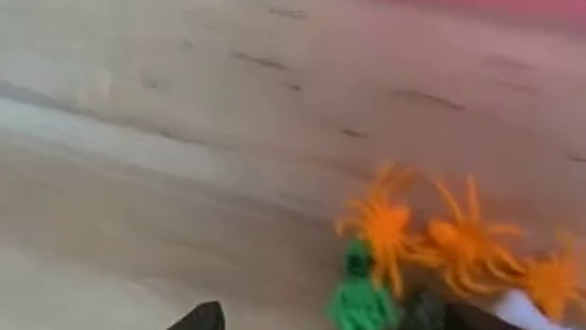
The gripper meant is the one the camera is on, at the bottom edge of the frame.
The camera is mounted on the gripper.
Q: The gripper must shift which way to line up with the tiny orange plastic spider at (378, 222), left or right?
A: right
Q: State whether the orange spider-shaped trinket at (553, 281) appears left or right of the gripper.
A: right
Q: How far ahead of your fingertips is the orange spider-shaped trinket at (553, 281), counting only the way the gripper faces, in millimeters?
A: 39 mm
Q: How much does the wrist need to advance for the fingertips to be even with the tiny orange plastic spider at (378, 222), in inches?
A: 2.0 in
